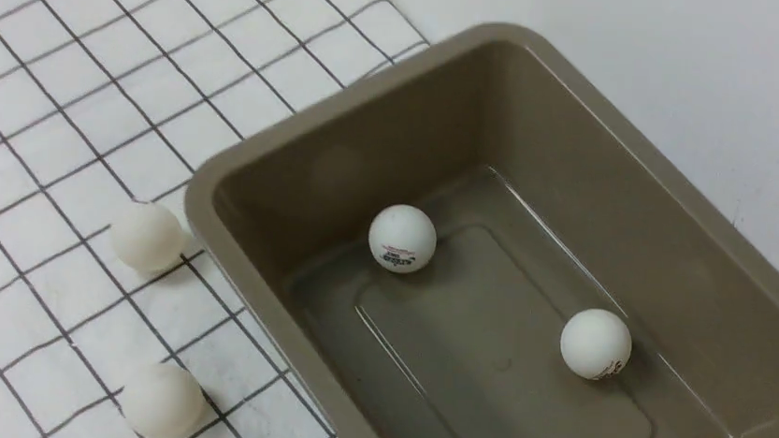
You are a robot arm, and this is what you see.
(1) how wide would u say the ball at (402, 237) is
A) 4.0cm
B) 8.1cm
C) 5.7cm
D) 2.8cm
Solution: A
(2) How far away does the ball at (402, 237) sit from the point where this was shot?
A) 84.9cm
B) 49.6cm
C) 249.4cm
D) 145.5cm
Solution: B
